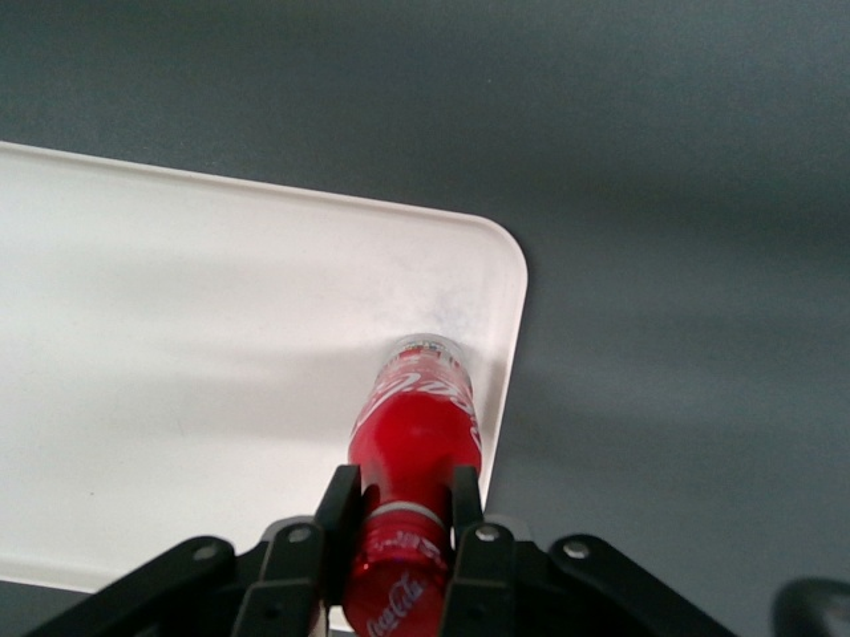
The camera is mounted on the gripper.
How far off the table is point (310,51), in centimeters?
Approx. 0.0 centimeters.
